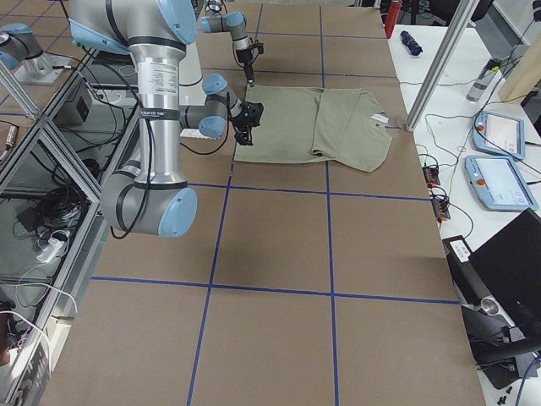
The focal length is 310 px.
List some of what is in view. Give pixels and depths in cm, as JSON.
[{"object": "olive green long-sleeve shirt", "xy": [348, 126], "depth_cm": 145.3}, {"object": "aluminium frame post", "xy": [461, 14], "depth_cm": 101.9}, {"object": "white power strip", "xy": [53, 245], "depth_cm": 184.3}, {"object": "white hang tag", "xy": [376, 116], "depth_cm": 148.7}, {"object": "red cylinder bottle", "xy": [393, 13], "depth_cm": 197.1}, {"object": "dark blue folded umbrella", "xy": [414, 47], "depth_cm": 197.4}]
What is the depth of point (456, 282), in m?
1.12
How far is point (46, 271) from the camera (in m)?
1.80
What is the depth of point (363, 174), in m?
1.29
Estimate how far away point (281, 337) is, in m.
0.93
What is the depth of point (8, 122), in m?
1.49
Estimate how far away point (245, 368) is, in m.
0.89
